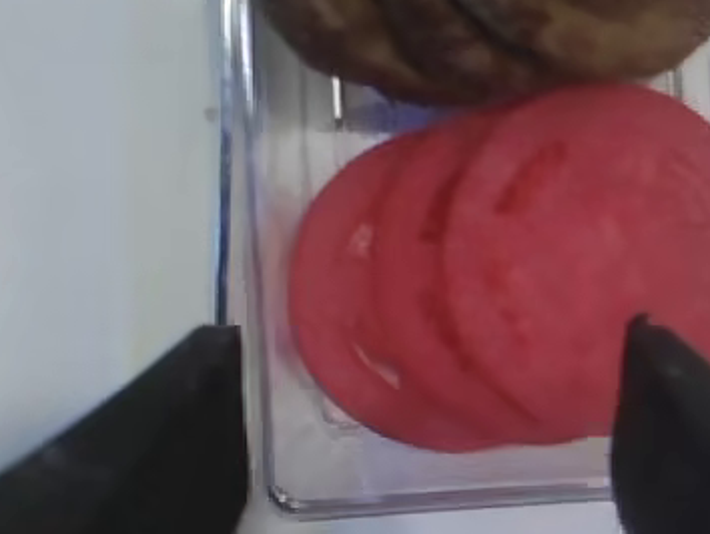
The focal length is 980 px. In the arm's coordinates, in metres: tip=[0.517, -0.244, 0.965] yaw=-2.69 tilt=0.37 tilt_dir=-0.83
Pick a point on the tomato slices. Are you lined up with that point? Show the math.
Tomato slices: pixel (536, 261)
Spot straight below the gripper: (478, 331)
Offset right in the picture: about 0.013 m
Offset up in the picture: about 0.016 m
Picture right, in the arm's axes = (cos(yaw), sin(yaw)) = (cos(-2.69), sin(-2.69)) = (-0.900, -0.436)
Picture up, in the arm's axes = (-sin(yaw), cos(yaw)) = (0.436, -0.900)
Move = offset right * picture right + offset up * picture up = 0.013 * (-0.900, -0.436) + 0.016 * (0.436, -0.900) = (-0.005, -0.020) m
New position = tip + move = (0.517, -0.244) + (-0.005, -0.020) = (0.512, -0.264) m
Length of the move = sqrt((-0.005)^2 + (-0.020)^2) = 0.021 m
Lined up (within 0.02 m)? 0.021 >= 0.02, so no
